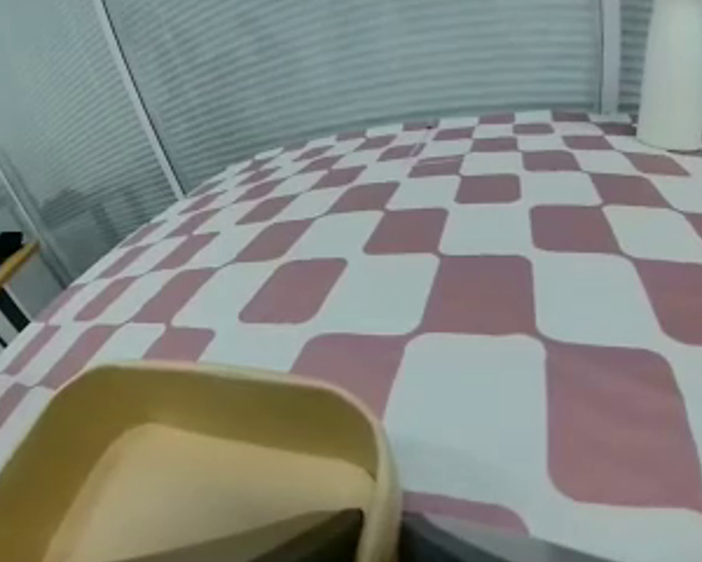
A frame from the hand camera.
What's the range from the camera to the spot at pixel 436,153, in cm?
Estimated at 48.7cm.

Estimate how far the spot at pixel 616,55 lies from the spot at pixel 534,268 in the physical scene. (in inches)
23.3in

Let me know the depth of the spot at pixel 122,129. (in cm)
Roughly 96.5cm from the viewpoint.

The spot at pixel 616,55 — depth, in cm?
That's 48.5cm.

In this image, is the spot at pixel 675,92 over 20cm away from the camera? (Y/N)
Y

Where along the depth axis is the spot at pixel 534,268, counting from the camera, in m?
Depth: 0.217m.

